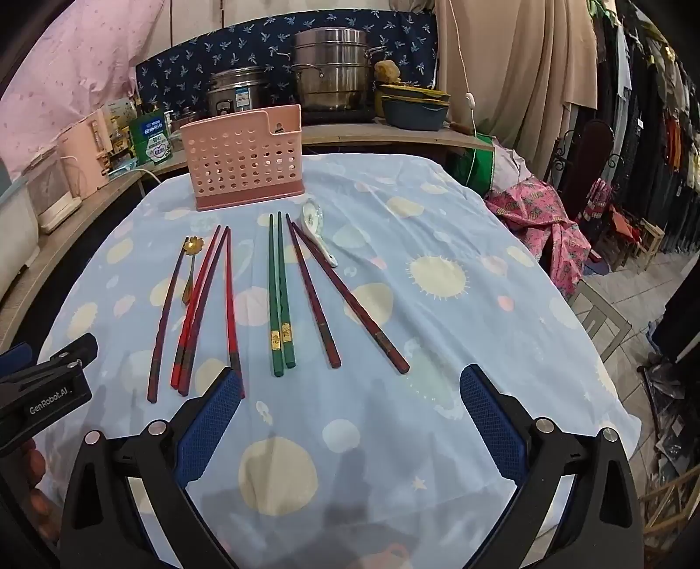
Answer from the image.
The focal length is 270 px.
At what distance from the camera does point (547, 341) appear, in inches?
8 inches
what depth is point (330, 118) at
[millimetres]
765 millimetres
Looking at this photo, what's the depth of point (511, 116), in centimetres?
92 centimetres
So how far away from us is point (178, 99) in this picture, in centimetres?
85 centimetres
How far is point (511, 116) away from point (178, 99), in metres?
1.60 metres
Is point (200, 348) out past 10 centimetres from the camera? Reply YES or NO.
YES
